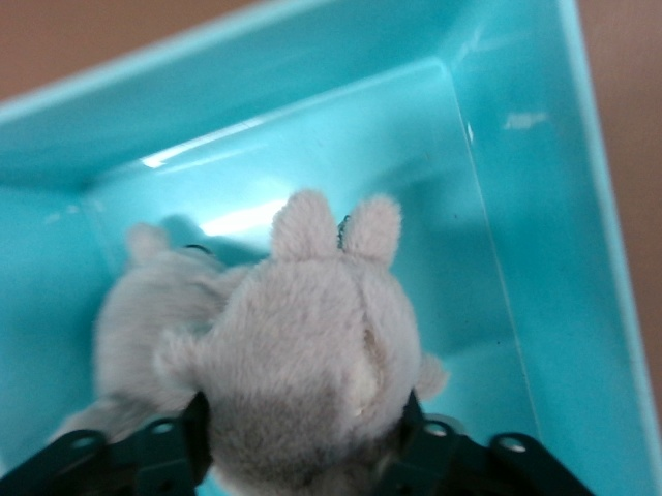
the blue container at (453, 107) L/R of the gripper = right
measured fingertip distance to the small pinkish-grey plush toy at (300, 345) (inches) = 2.4
the blue container distance to camera (inches) = 8.4
